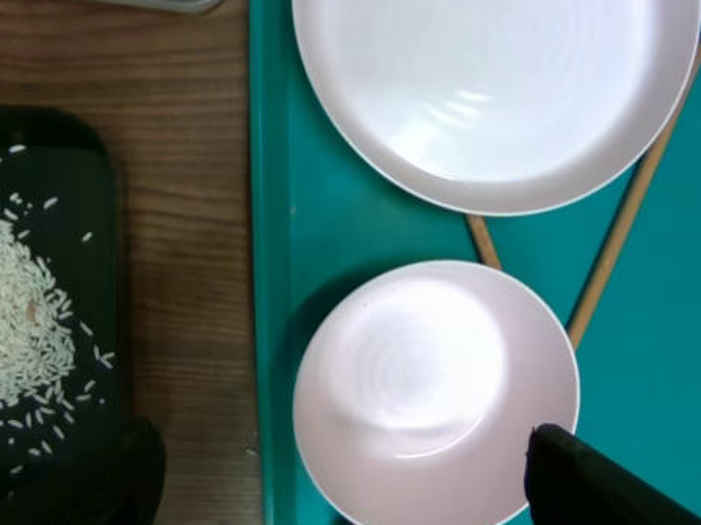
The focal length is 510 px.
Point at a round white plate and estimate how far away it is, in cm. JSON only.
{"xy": [497, 85], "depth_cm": 24.0}
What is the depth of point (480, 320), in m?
0.240
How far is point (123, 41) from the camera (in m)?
0.224
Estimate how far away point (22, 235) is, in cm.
22.4
